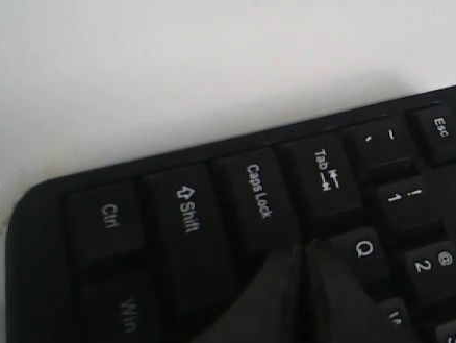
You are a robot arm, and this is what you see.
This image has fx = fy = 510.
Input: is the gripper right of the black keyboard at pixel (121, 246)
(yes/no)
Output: yes
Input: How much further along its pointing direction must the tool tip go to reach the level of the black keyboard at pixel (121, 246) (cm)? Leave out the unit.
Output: 1.0
